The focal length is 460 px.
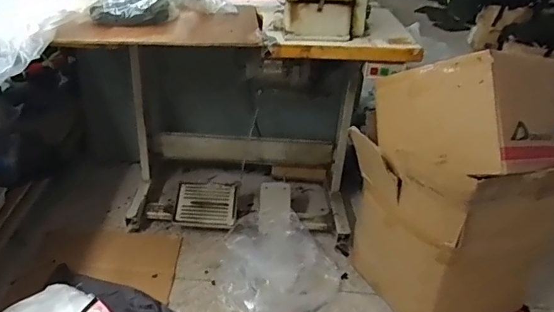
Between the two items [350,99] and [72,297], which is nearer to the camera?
[72,297]

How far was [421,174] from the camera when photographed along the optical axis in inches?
48.81

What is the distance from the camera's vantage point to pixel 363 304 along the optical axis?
4.771ft

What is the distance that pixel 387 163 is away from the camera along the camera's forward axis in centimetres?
130.5

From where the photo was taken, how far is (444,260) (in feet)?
4.176

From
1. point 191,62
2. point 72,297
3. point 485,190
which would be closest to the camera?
point 72,297

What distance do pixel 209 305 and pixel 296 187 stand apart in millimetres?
784

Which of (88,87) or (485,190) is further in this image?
(88,87)

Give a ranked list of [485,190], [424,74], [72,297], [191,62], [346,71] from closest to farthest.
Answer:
[72,297] → [424,74] → [485,190] → [346,71] → [191,62]

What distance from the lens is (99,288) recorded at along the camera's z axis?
1403 mm

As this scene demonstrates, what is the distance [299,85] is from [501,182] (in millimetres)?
753

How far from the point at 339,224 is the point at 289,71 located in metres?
0.584

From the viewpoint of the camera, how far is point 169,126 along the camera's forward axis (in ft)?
6.284

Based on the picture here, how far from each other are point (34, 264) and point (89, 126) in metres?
0.761

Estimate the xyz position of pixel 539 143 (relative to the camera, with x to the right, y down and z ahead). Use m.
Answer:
(0.621, -0.028, 1.201)

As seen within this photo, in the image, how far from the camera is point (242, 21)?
4.840 ft

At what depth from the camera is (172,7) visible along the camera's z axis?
1461mm

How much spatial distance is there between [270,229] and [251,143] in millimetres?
397

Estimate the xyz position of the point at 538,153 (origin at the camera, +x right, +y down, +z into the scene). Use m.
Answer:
(0.628, -0.005, 1.217)

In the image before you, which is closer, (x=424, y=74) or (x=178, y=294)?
(x=424, y=74)

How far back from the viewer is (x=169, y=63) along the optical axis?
176.7cm

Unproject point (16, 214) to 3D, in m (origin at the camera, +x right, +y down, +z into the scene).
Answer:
(-0.890, 0.201, 1.479)

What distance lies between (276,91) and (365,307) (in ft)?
2.784
